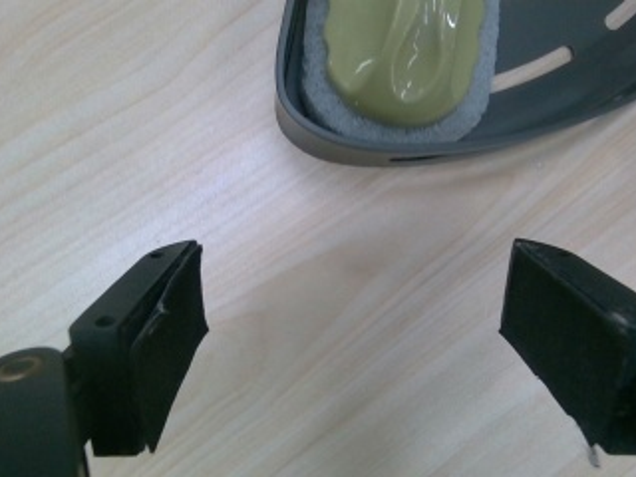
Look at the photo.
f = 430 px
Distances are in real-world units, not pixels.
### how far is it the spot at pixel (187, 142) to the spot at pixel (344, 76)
approximately 7.5 centimeters

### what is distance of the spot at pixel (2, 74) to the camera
approximately 18.3 centimeters

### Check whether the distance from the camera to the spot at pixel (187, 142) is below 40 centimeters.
yes

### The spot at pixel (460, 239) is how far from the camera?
approximately 20.2 centimeters

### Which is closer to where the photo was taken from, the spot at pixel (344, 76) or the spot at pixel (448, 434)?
the spot at pixel (344, 76)

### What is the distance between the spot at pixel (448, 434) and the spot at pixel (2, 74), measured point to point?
approximately 25.7 centimeters

